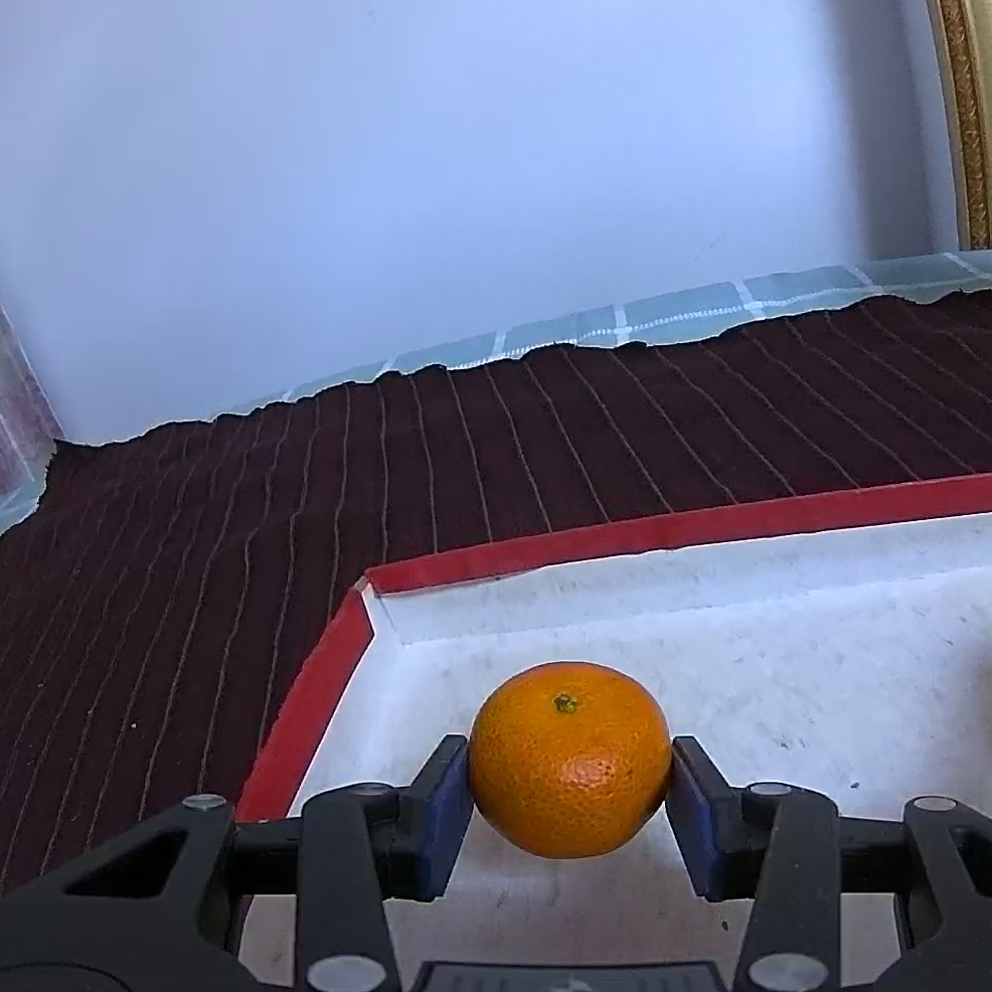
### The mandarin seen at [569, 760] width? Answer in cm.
Something like 3.8 cm.

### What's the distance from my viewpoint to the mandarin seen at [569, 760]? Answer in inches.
Estimated at 5.2 in.

